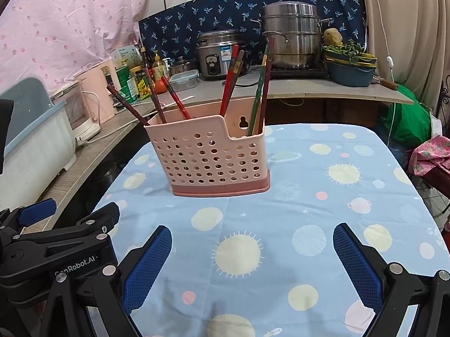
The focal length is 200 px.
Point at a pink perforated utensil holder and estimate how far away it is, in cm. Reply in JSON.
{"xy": [207, 156], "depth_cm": 29.8}
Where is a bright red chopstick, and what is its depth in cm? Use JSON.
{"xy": [227, 79], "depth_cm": 27.4}
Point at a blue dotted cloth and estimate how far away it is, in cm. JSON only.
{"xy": [252, 291], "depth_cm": 20.8}
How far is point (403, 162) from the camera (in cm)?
88.6
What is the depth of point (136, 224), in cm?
30.7
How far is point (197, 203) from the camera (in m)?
0.337
